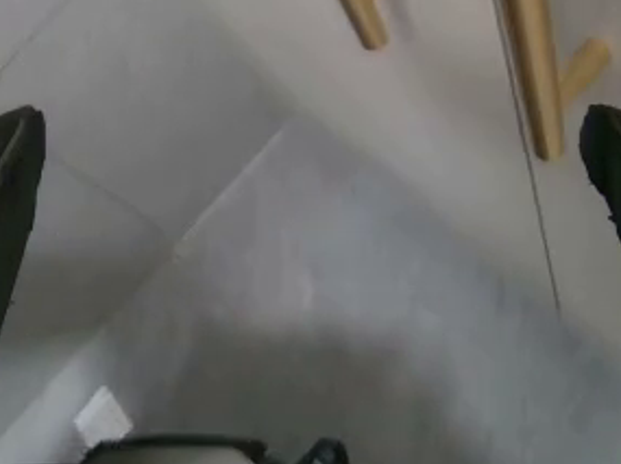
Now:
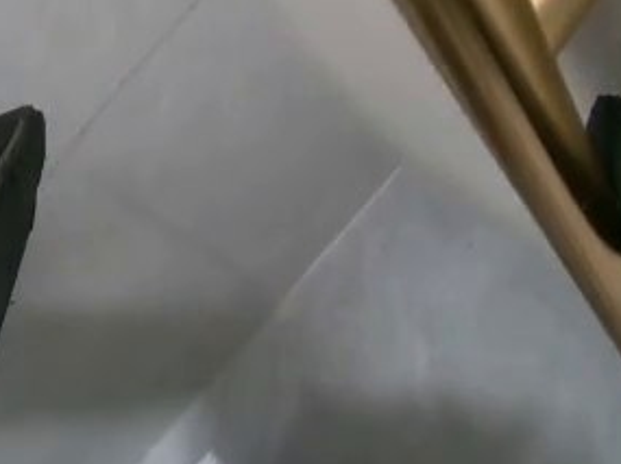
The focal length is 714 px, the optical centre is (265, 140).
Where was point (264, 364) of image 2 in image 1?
[162, 302]
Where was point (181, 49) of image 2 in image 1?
[92, 4]
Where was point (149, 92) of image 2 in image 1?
[59, 45]
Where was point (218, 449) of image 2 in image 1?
[118, 381]
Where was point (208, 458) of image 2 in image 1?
[103, 390]
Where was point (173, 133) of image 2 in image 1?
[81, 85]
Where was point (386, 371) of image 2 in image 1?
[275, 305]
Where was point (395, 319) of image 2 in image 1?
[284, 259]
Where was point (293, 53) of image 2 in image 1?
[197, 12]
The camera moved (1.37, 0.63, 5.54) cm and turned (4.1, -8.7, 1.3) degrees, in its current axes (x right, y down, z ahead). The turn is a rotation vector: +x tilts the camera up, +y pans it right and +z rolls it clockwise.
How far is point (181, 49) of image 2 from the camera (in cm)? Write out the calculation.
Match in image 1: (92, 4)
Lens distortion: small
Without the rotation = (92, 4) rotated by (-4.1, 8.7, -1.3) degrees = (202, 62)
Disparity in x = 202 - 181 = 21 px
Pixels from centre = 202 - 265 = -63 px
Depth = (focal length · move right - pixels from centre · move ahead) / disparity = (714 · 1.37 - (-63) · 5.54) / 21 = (978.18 - (-349.02)) / 21 = 1327.2 / 21 = 63.2 cm
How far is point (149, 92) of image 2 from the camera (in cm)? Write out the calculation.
Match in image 1: (59, 45)
Lens distortion: small
Without the rotation = (59, 45) rotated by (-4.1, 8.7, -1.3) degrees = (172, 102)
Disparity in x = 172 - 149 = 23 px
Pixels from centre = 172 - 265 = -93 px
Depth = (focal length · move right - pixels from centre · move ahead) / disparity = (714 · 1.37 - (-93) · 5.54) / 23 = (978.18 - (-515.22)) / 23 = 1493.4 / 23 = 64.9 cm
